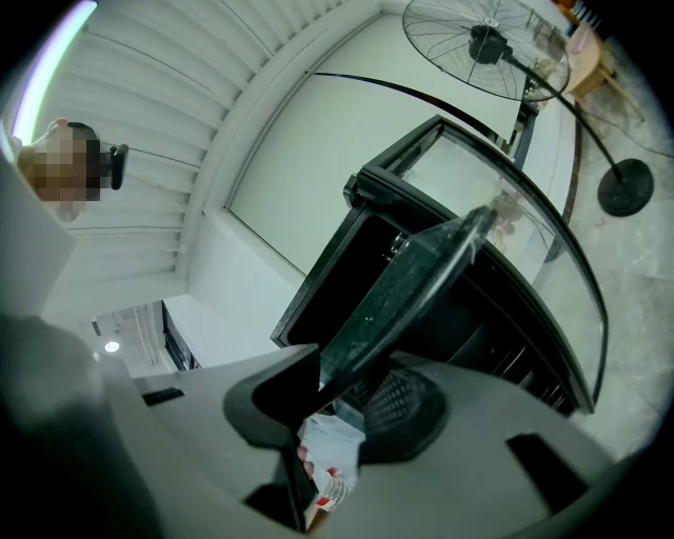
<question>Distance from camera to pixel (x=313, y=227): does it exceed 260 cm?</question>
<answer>no</answer>
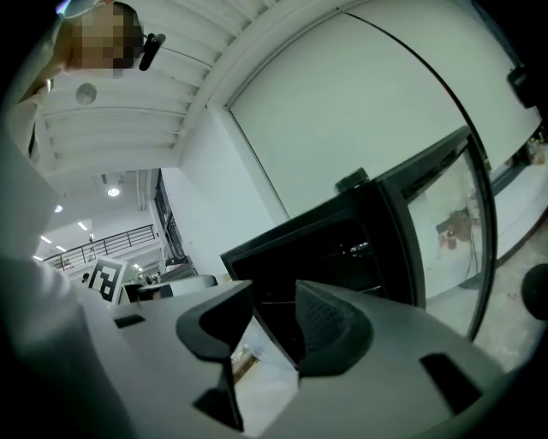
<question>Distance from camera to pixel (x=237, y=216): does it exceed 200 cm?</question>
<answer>no</answer>
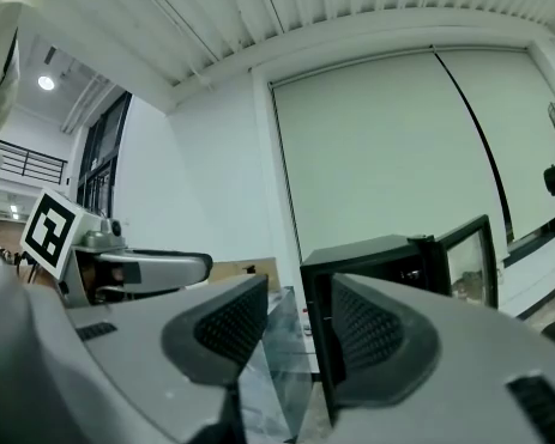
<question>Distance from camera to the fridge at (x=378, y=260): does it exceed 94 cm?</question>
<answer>no</answer>
